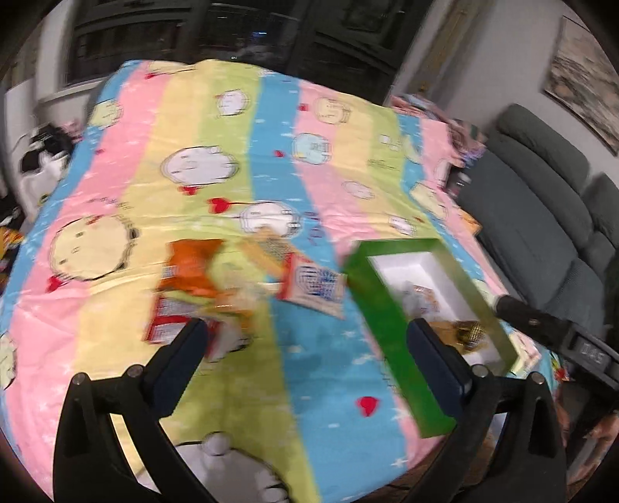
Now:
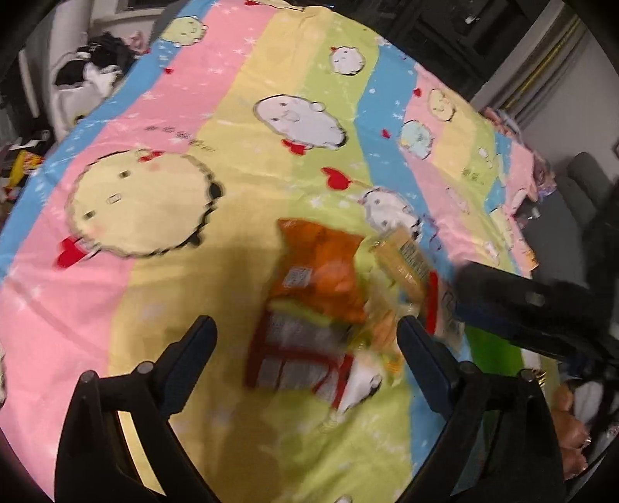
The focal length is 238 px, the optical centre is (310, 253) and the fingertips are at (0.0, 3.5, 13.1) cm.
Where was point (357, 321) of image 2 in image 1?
[212, 296]
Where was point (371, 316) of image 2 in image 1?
[221, 291]
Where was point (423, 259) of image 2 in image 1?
[288, 247]
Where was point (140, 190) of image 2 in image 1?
[89, 242]
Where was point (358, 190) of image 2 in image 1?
[238, 209]
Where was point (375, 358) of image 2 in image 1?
[234, 322]
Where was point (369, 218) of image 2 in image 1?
[244, 226]
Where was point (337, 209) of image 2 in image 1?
[214, 226]
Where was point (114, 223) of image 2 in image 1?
[76, 263]
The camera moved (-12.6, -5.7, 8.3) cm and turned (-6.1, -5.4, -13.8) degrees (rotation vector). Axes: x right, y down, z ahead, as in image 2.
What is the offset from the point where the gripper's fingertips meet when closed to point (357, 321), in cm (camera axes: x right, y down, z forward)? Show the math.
In image 1: (212, 296)
Lens distortion: too large to triangulate
Depth ≈ 17.6 cm
Right of the camera ≈ 3.7 cm
Down from the camera ≈ 5.3 cm
Offset = (right, down, depth) − fingertips = (3.7, 5.3, 17.6) − (0.0, 3.5, 13.1) = (3.7, 1.8, 4.5) cm
Between the fingers? no
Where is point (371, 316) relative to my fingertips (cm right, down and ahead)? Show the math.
In image 1: (221, 291)
Lens distortion: too large to triangulate
Depth ≈ 17.6 cm
Right of the camera ≈ 4.8 cm
Down from the camera ≈ 5.0 cm
Offset = (right, down, depth) − fingertips = (4.8, 5.0, 17.6) − (0.0, 3.5, 13.1) = (4.8, 1.5, 4.5) cm
Between the fingers? no
